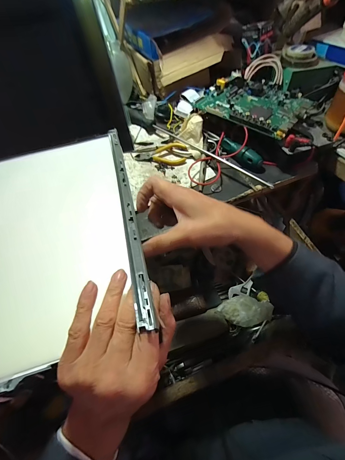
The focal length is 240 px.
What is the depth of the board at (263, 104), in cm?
49.5
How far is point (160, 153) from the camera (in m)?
0.495
